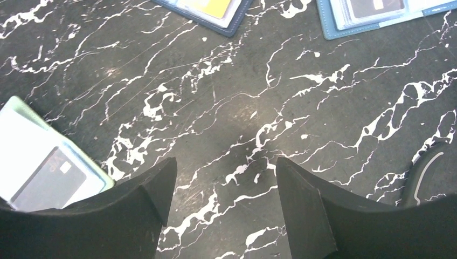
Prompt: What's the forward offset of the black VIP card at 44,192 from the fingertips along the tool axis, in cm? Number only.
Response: 3.7

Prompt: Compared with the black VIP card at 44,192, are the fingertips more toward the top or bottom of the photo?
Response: top

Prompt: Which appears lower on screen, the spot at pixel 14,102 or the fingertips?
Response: the fingertips

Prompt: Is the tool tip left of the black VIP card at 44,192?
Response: no

